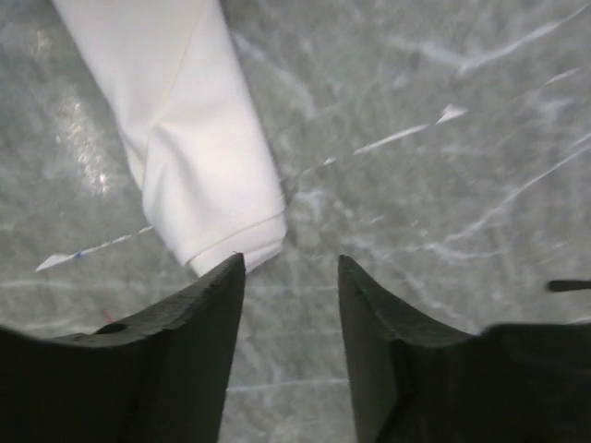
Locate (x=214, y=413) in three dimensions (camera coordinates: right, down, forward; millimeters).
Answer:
(-24, 54, 100)

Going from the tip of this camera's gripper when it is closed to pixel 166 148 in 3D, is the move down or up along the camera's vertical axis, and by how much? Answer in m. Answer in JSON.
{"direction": "up", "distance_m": 0.060}

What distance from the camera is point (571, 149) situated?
12.26 inches

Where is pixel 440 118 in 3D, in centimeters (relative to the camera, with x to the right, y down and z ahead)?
(10.7, -7.9, 28.2)

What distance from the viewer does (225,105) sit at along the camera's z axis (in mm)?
226

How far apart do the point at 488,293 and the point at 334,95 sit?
0.208 meters

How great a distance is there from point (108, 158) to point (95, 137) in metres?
0.015

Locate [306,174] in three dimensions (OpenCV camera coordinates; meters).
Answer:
(0.003, -0.032, 0.263)

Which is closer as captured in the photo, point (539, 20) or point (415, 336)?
point (415, 336)

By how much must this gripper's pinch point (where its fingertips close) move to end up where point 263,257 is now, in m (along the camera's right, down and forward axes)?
(-0.020, 0.007, 0.088)

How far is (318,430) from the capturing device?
0.928ft

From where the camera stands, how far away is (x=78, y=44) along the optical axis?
205 mm

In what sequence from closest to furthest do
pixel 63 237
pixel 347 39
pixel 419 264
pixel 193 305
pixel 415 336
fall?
pixel 415 336 < pixel 193 305 < pixel 63 237 < pixel 347 39 < pixel 419 264

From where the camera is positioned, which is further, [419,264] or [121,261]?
[419,264]

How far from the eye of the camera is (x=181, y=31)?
0.216 m

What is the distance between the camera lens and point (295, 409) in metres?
0.277

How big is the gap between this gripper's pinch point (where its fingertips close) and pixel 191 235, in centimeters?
7.1

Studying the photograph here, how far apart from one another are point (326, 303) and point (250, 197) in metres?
0.106

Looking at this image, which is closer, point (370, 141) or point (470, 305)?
point (370, 141)

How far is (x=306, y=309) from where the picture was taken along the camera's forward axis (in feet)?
0.892

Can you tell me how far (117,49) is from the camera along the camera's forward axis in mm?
208

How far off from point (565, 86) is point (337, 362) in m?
0.299

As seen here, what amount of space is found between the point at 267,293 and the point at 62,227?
14.1cm

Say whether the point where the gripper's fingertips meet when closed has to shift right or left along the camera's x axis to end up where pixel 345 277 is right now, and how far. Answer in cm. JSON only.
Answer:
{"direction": "right", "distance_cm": 2.0}

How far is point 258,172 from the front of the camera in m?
0.228

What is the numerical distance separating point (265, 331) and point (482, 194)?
0.673 feet

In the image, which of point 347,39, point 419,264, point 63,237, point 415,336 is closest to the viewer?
point 415,336
